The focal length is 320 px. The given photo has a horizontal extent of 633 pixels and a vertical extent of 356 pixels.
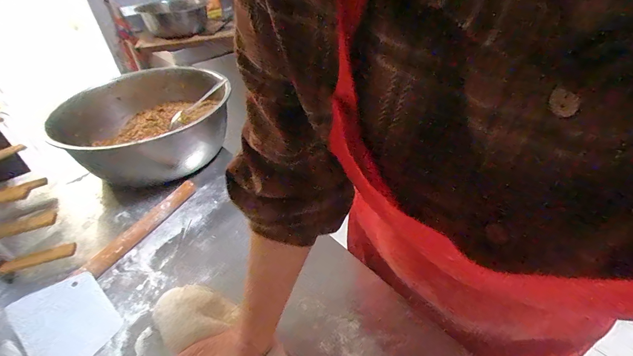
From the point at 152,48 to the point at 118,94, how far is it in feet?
1.61

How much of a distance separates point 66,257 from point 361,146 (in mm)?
540

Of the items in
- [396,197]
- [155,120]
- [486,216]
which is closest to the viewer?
[486,216]

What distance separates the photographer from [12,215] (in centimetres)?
56.5

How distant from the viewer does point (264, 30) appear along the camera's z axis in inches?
7.59

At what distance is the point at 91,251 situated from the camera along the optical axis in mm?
520

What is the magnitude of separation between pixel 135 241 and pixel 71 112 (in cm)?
32.9

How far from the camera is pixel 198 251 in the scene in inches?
20.38

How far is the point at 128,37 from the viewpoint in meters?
1.52

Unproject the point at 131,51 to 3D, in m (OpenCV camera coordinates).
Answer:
(-0.919, -0.626, 1.574)

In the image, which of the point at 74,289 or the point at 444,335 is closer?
the point at 444,335

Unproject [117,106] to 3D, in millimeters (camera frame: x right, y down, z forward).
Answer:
(-498, -178, 795)

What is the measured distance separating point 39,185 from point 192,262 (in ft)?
1.24

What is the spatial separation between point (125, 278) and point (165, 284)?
0.07m

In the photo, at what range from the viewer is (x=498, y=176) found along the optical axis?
0.527 ft

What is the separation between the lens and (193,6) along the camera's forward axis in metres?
1.38

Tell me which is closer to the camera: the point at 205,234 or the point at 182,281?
the point at 182,281

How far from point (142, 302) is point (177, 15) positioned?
1.35 m

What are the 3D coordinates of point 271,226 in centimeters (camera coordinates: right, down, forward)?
(-4.1, 4.5, 29.4)

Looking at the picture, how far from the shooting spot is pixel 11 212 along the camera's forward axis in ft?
1.87

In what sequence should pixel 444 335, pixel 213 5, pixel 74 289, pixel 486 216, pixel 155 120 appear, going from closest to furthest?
pixel 486 216, pixel 444 335, pixel 74 289, pixel 155 120, pixel 213 5

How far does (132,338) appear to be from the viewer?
41.0 cm
